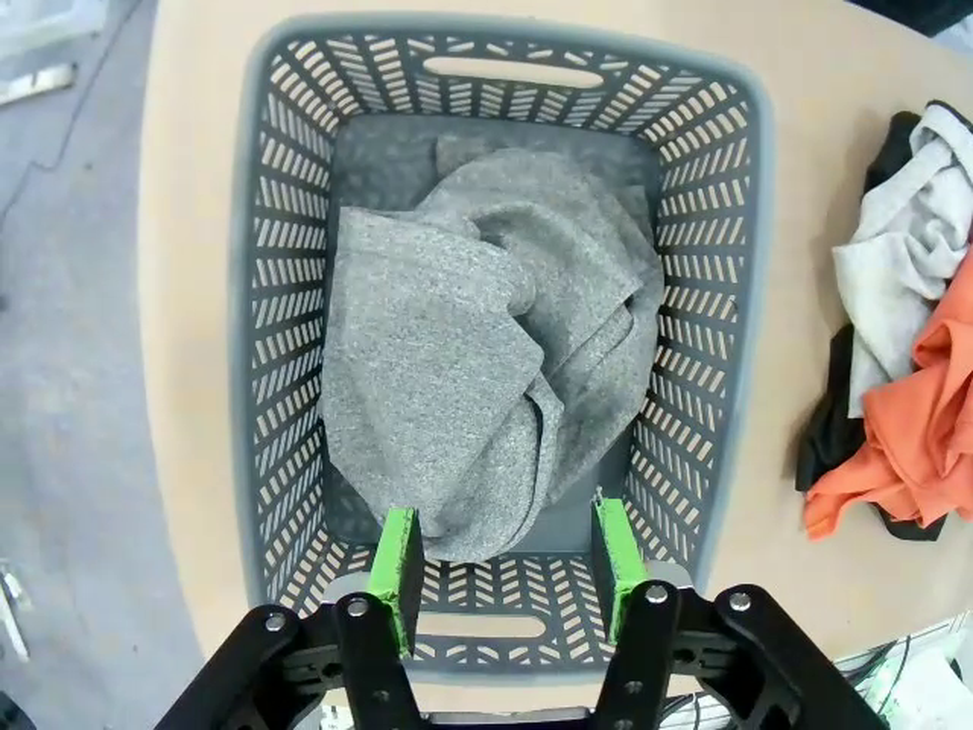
Q: Sweeping your eyes across from the left edge, would the grey lattice plastic basket at (694, 113) be seen after or before the midpoint?
A: after
Q: Where would you grab the grey lattice plastic basket at (694, 113), its left or right side, to pull it out toward the nearest side edge of the image?
A: right
Q: If the wrist turned the camera toward the plain black garment at (832, 437), would it be turning left or right?
A: right
